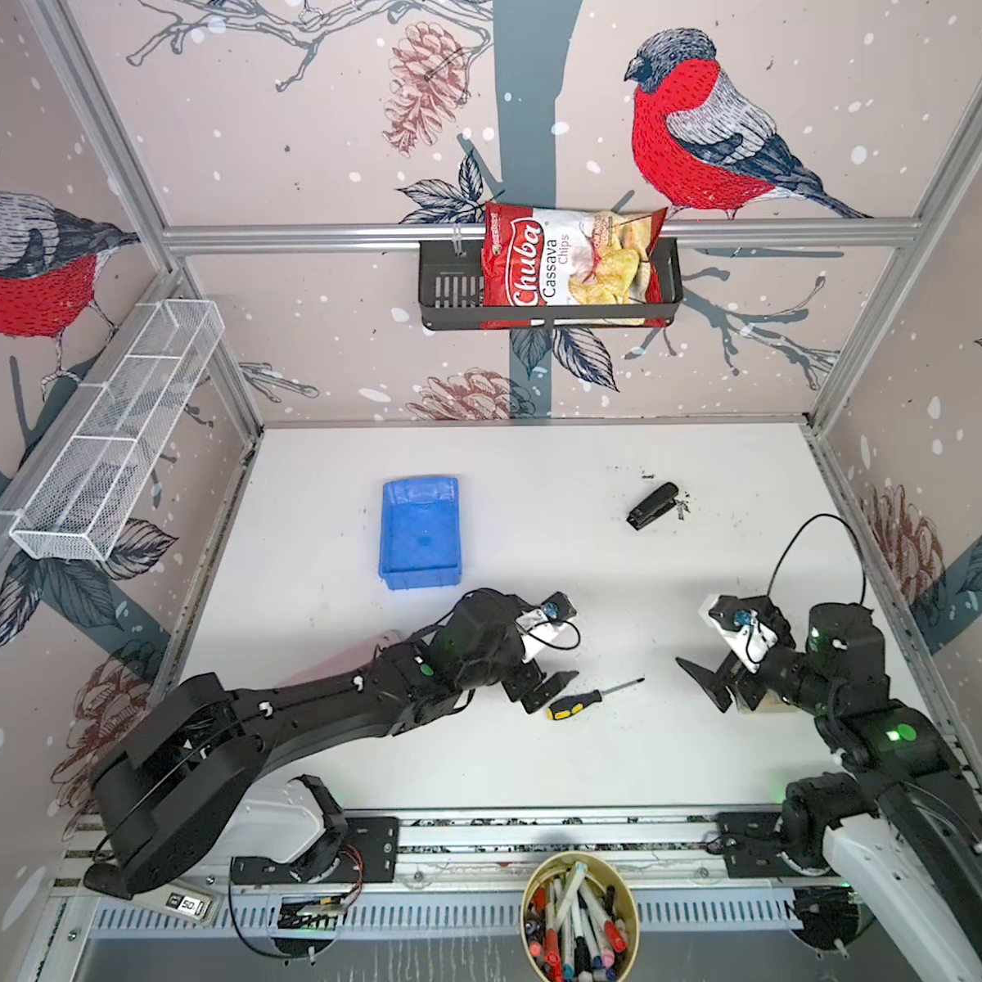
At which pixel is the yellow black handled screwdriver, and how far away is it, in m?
(571, 705), 0.844 m
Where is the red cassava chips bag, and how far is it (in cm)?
(545, 266), 89.3 cm
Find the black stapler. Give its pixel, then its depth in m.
(661, 501), 1.060 m
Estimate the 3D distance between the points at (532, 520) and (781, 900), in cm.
62.2
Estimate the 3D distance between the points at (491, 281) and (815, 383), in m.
0.73
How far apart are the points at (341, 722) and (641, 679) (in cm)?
51.5
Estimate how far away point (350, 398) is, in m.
1.23
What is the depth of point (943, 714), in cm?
90.1
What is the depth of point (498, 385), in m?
1.21
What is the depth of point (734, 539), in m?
1.05
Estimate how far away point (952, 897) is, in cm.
48.6
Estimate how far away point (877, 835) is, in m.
0.62
